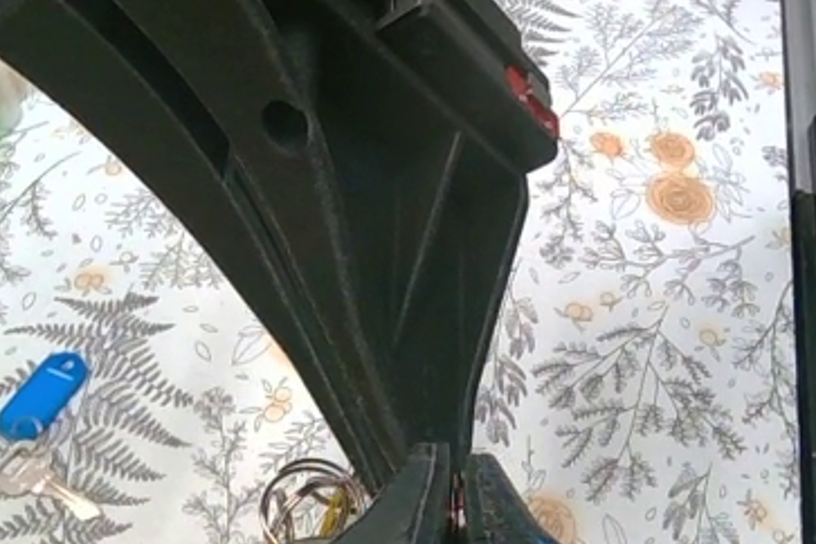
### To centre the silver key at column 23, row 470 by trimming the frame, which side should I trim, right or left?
Right.

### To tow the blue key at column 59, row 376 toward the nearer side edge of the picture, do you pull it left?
Yes.

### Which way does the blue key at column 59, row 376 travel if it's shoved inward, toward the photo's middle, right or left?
Right.

